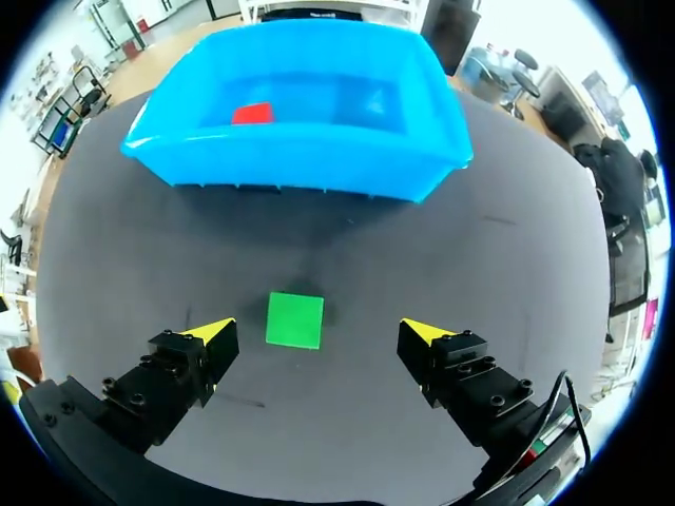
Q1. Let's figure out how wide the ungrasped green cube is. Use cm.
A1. About 3.0 cm, judging by the image.

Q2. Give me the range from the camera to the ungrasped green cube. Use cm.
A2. About 11.6 cm.

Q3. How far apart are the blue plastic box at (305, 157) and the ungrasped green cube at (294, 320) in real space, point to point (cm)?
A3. Roughly 9.1 cm in a straight line.

